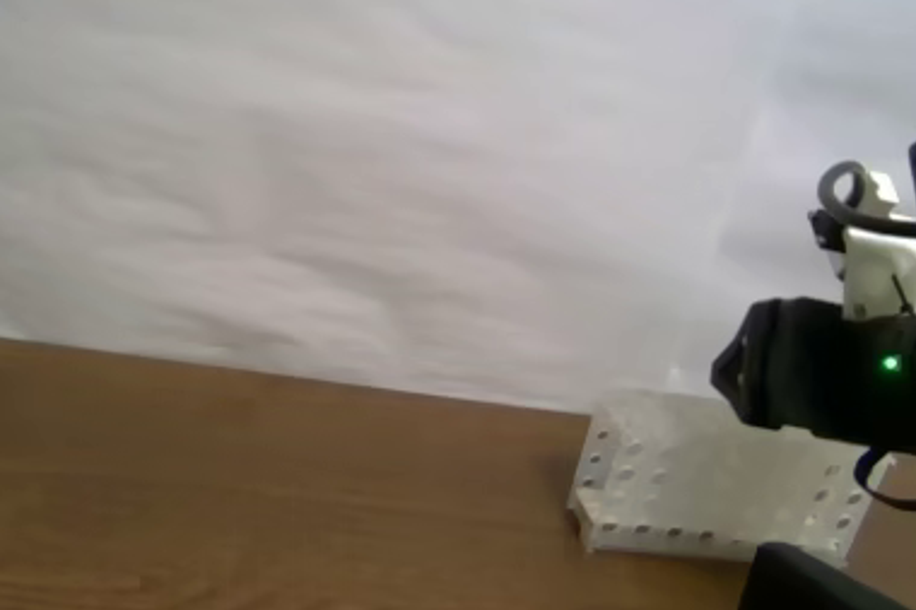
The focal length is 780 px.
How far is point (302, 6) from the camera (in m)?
0.554
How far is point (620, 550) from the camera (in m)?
0.509
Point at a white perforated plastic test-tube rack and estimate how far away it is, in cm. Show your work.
Pixel: (700, 485)
Edge pixels: (576, 468), (855, 485)
Size in pixels = √((855 − 576)² + (485 − 468)²) = 280 px
Actual size ≈ 17.6 cm
Distance from the camera = focal length × actual size ÷ size in pixels = 780 × 17.6 ÷ 280 = 49.0 cm
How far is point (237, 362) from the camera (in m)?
0.674
